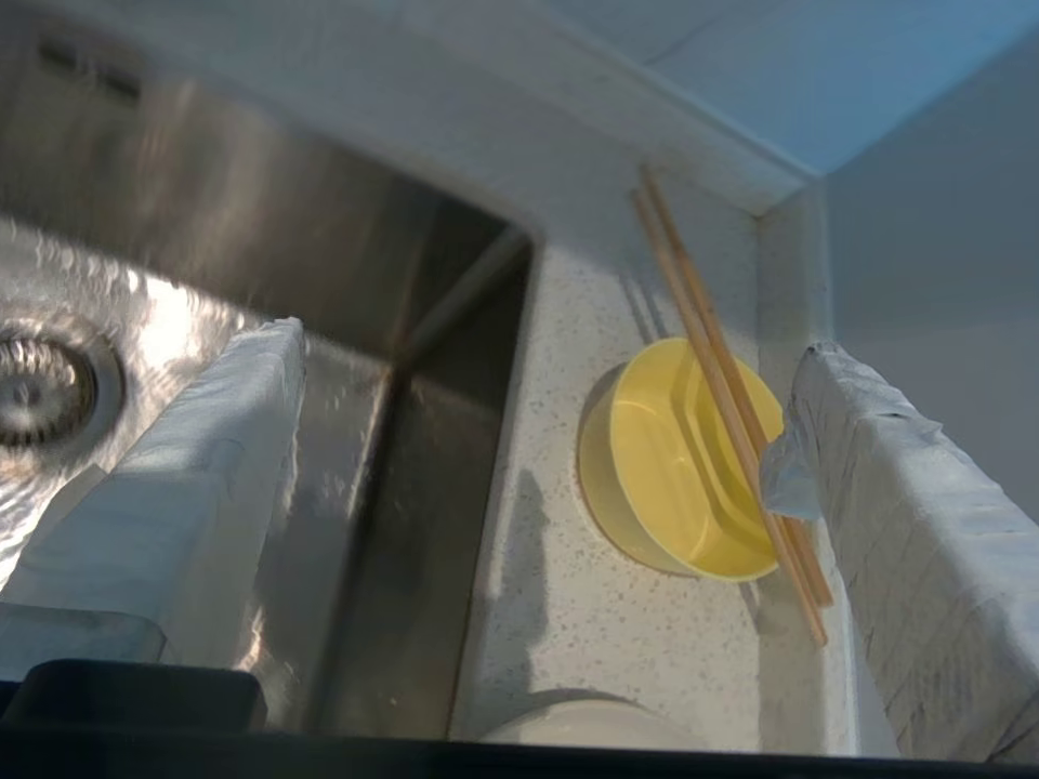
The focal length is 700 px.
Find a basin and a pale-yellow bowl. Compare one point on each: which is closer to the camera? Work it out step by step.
Basin: at (50, 193), depth: about 42.0 cm
Pale-yellow bowl: at (666, 488), depth: about 34.3 cm
Comparison: 34.3 < 42.0
Closer to the camera: pale-yellow bowl
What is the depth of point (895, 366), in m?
0.389
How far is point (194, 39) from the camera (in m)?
0.320
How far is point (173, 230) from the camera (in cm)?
43.3
